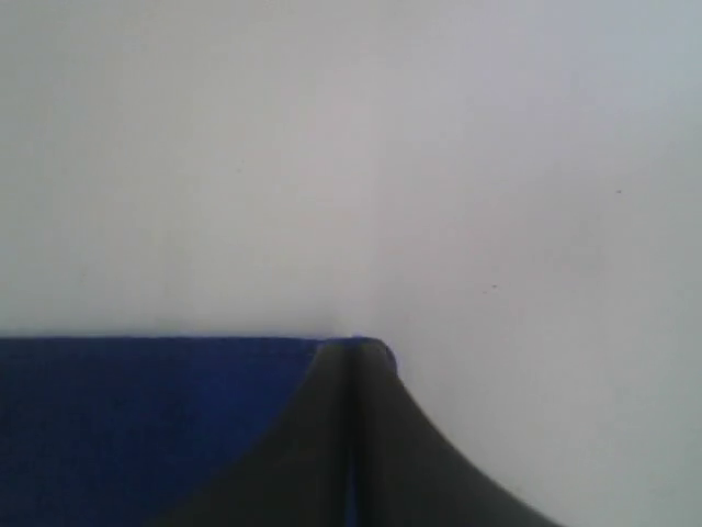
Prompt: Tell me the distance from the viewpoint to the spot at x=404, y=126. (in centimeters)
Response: 19.4

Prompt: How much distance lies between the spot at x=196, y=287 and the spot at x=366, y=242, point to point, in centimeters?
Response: 5.6

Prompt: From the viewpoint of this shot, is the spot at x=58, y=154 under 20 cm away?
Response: yes

